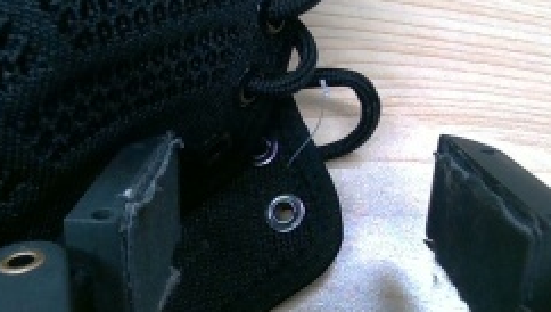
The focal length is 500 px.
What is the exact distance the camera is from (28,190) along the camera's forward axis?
0.290 ft

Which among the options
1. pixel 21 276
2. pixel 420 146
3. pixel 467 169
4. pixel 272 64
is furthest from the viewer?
pixel 420 146

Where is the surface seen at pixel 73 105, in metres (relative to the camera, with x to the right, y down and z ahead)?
(-0.040, -0.010, 0.098)

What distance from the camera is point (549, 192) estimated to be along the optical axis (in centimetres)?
7.7

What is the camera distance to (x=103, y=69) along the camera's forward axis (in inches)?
3.95

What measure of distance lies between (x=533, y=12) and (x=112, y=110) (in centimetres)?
15.3

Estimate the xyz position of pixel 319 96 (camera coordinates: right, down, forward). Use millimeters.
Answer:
(14, -19, 157)

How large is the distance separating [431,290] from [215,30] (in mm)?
83

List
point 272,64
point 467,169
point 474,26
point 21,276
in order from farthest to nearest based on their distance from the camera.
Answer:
point 474,26 → point 272,64 → point 467,169 → point 21,276

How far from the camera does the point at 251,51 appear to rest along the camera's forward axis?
4.83 inches

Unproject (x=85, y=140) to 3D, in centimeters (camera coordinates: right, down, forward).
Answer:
(-3.5, -0.3, 9.0)

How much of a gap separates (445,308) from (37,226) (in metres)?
0.094

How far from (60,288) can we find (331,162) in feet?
0.314

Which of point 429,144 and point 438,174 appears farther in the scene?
point 429,144

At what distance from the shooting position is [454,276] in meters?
0.093

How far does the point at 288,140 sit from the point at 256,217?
0.076 feet

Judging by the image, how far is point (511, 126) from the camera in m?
0.150

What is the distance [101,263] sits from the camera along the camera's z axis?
0.224 feet

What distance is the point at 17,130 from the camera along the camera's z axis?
0.093 meters

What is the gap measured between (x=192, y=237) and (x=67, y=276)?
0.203 ft

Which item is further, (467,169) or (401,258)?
(401,258)

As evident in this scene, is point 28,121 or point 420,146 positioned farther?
point 420,146

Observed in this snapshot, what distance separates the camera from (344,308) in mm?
122
